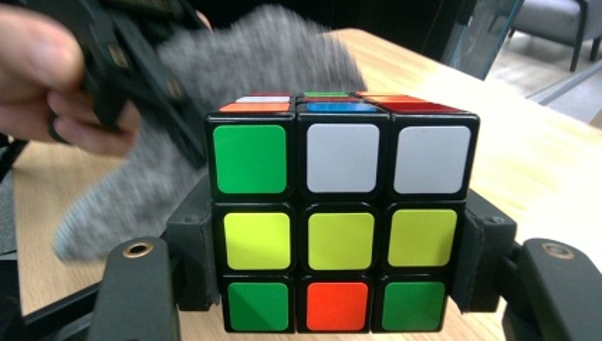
- The spot at (493, 161) or the puzzle cube at (341, 213), farther from camera?
- Farther: the spot at (493, 161)
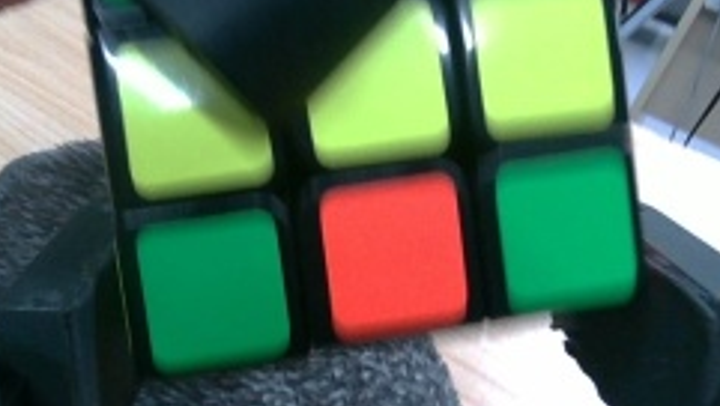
- The spot at (392, 374) or the spot at (312, 285), farther from camera?
- Farther: the spot at (392, 374)
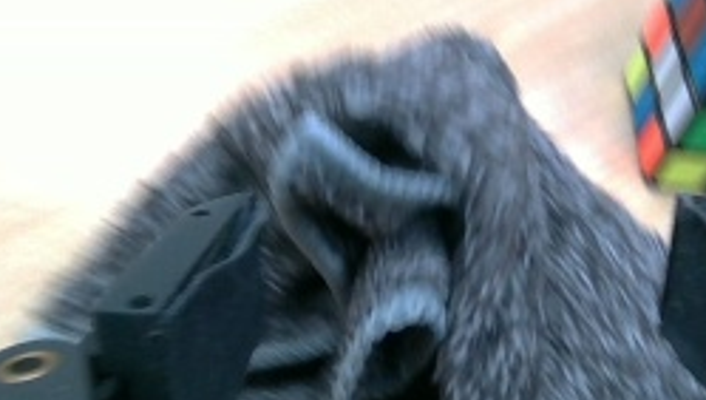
- The spot at (205, 296) or the spot at (296, 43), farther from camera?
- Farther: the spot at (296, 43)
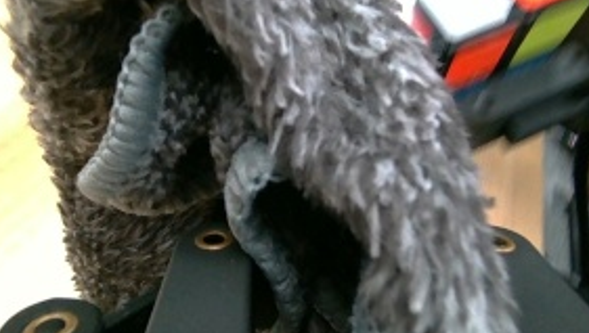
- The spot at (210, 124) or the cloth at (309, 122), farther from camera?
- Farther: the spot at (210, 124)
